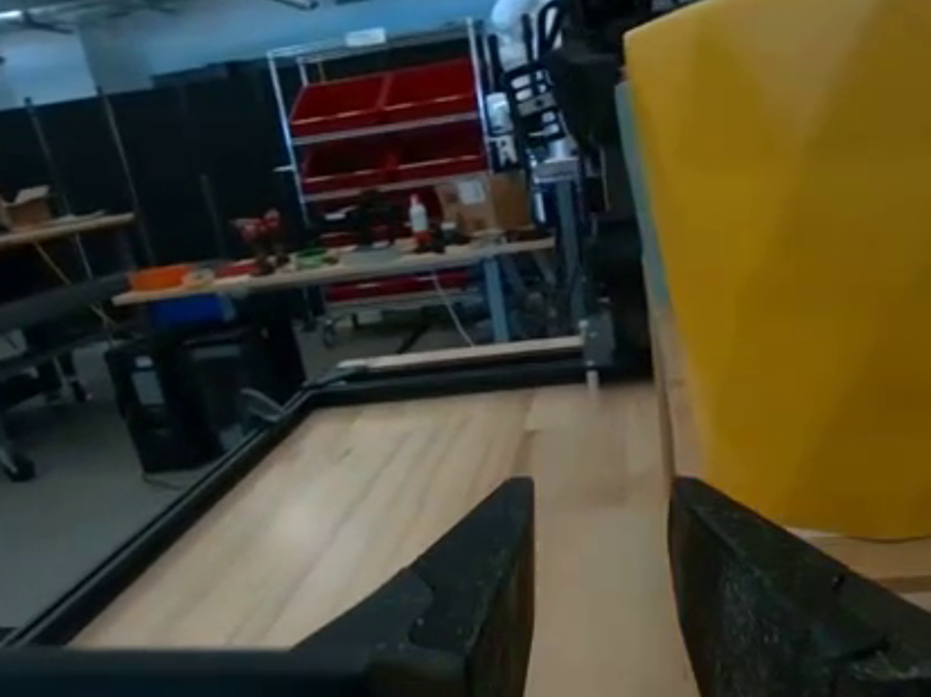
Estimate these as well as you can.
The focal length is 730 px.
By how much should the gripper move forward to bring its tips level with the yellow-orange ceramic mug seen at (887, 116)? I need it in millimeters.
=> 21
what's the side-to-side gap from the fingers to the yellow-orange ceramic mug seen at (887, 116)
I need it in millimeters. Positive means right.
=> +41
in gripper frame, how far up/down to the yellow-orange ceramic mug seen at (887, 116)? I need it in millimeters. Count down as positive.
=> -57
